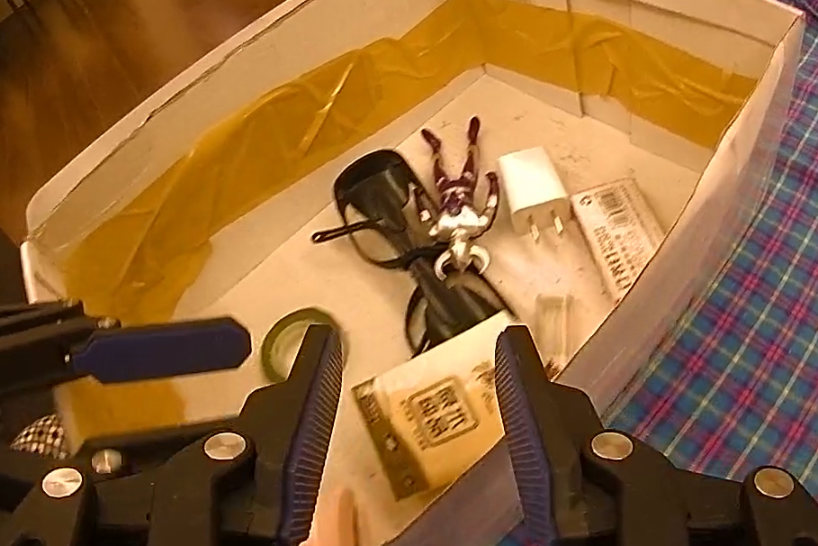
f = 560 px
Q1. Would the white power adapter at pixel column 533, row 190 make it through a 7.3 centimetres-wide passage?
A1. Yes.

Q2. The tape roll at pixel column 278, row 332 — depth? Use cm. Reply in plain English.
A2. The z-distance from the camera to the tape roll at pixel column 278, row 332 is 28.7 centimetres.

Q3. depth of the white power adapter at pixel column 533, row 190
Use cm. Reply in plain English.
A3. The range from the camera to the white power adapter at pixel column 533, row 190 is 28.6 centimetres.

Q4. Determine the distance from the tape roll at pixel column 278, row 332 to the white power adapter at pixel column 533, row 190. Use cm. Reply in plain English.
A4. The distance of the tape roll at pixel column 278, row 332 from the white power adapter at pixel column 533, row 190 is about 15.6 centimetres.

